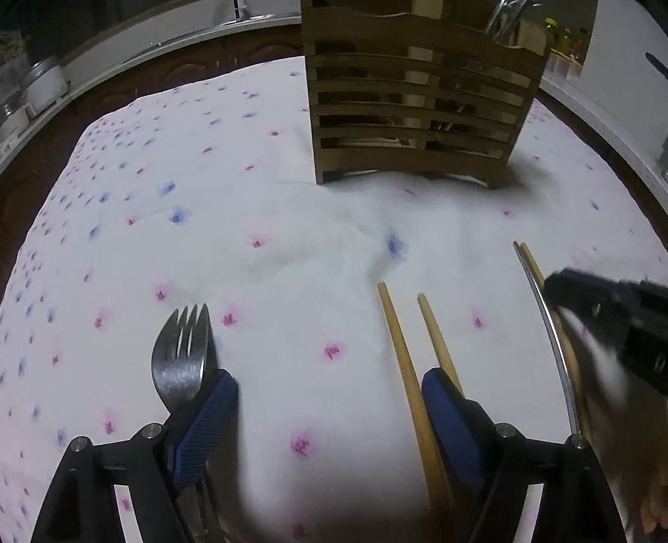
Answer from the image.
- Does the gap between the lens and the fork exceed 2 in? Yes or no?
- yes
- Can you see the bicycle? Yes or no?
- no
